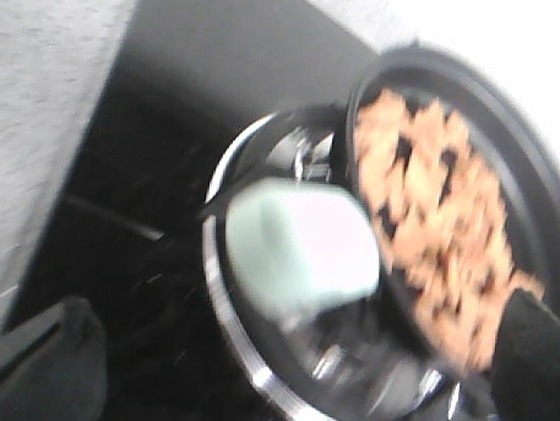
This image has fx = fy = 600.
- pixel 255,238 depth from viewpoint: 14 centimeters
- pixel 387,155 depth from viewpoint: 26 centimeters
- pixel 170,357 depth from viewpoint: 24 centimeters
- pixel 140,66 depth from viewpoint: 29 centimeters
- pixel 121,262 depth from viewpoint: 25 centimeters
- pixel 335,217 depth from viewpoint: 16 centimeters
